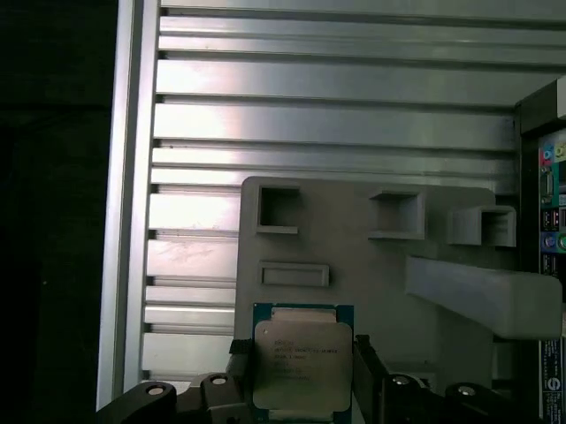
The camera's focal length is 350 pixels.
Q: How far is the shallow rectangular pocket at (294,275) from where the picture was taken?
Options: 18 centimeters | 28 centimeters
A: 28 centimeters
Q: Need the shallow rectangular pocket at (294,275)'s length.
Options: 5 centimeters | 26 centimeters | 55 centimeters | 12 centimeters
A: 5 centimeters
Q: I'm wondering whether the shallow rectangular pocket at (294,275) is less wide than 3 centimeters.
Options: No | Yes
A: Yes
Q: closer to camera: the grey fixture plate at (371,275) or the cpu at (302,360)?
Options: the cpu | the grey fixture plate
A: the cpu
